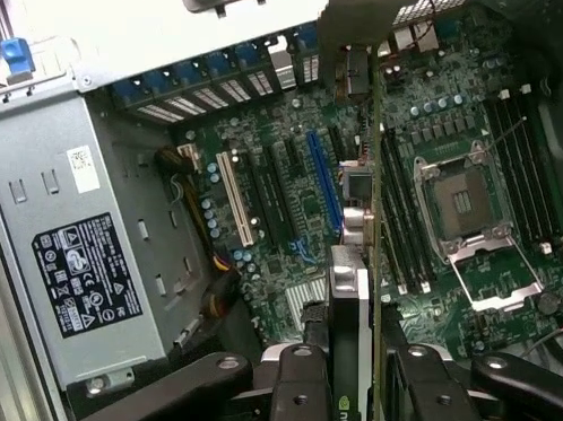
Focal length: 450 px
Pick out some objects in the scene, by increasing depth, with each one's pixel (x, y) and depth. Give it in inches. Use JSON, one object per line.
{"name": "blue plastic object", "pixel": [15, 51], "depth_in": 10.3}
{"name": "blue plastic object", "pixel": [185, 71], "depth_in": 11.2}
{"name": "blue plastic object", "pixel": [155, 80], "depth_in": 11.2}
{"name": "blue plastic object", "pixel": [126, 89], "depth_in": 11.2}
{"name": "blue plastic object", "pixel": [217, 63], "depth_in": 11.3}
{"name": "blue plastic object", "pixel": [306, 34], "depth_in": 11.4}
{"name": "blue plastic object", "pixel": [248, 55], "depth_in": 11.4}
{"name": "blue plastic object", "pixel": [445, 29], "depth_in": 15.7}
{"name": "blue plastic object", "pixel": [322, 169], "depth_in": 15.7}

